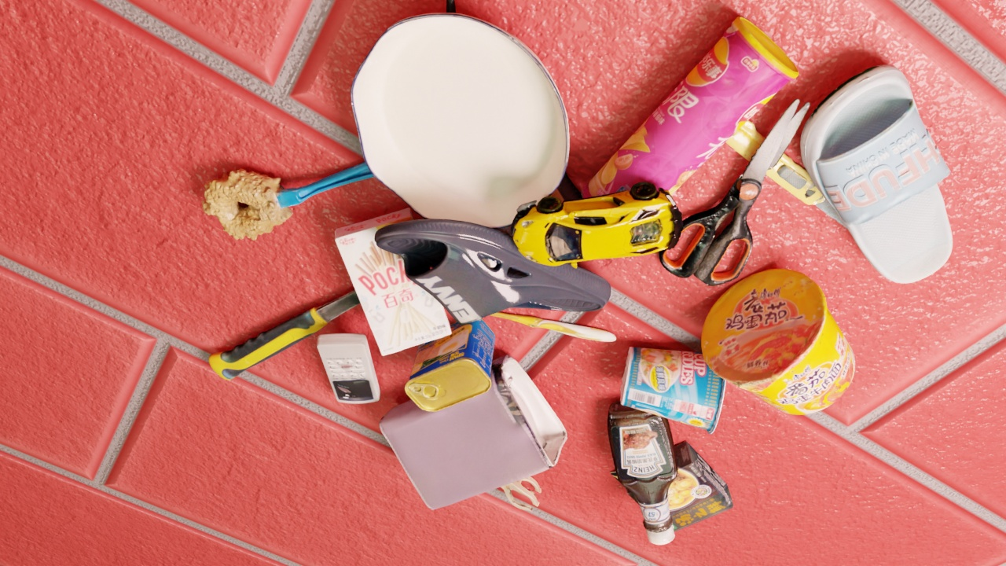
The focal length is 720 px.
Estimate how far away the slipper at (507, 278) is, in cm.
73.8
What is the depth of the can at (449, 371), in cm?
86.2
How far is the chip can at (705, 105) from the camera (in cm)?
66.5
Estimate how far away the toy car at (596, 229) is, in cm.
66.5
